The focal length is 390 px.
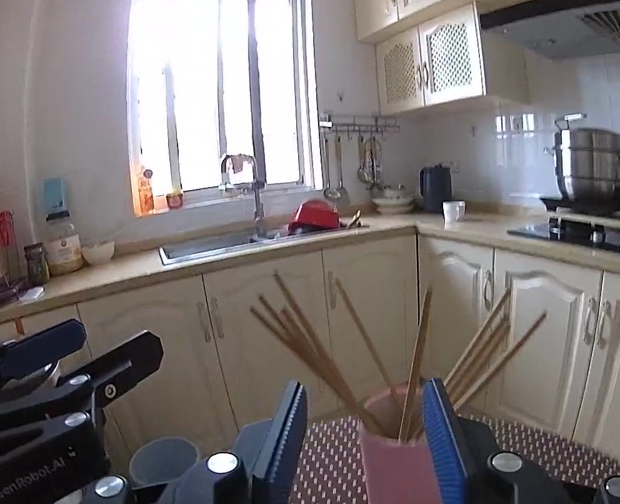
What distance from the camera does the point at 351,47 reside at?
6.323ft

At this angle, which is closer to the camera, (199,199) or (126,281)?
(126,281)

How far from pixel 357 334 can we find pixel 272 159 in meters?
1.01

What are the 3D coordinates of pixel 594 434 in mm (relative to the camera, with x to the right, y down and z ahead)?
(862, 548, 844)

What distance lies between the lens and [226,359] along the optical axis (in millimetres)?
1277

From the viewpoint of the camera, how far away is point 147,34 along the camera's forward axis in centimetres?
157.9

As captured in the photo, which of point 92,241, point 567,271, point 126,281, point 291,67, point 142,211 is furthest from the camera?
point 291,67

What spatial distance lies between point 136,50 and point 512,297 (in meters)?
1.93

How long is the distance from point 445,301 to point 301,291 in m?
0.57

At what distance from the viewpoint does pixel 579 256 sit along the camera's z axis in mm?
879

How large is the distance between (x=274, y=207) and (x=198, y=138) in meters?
0.52

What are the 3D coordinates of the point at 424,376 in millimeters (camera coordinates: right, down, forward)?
(523, 570, 1657)

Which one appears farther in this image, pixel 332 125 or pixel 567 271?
pixel 332 125

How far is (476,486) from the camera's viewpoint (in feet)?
0.22

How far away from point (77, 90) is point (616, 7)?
200.2 centimetres

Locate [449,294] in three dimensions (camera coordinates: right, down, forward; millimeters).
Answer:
(542, 160, 1426)

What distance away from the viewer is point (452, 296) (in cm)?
141.3

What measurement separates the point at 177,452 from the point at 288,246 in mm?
802

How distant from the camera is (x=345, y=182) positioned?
2034mm

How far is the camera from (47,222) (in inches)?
52.92

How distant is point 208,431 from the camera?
50.30 inches

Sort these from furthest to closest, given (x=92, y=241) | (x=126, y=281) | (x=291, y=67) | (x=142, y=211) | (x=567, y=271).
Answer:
(x=291, y=67) > (x=142, y=211) > (x=92, y=241) > (x=126, y=281) > (x=567, y=271)

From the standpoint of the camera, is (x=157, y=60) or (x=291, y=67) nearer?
(x=157, y=60)
